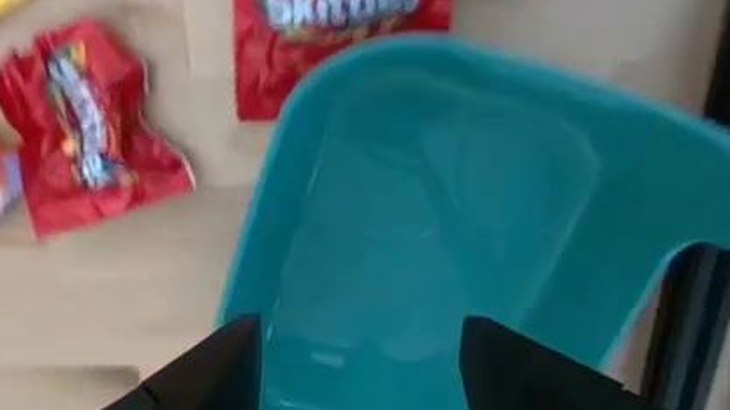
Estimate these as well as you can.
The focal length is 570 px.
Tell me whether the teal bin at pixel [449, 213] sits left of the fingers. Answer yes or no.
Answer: no
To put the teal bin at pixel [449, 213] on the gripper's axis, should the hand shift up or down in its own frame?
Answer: down
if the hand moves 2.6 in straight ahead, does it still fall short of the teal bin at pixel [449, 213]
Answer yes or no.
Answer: yes
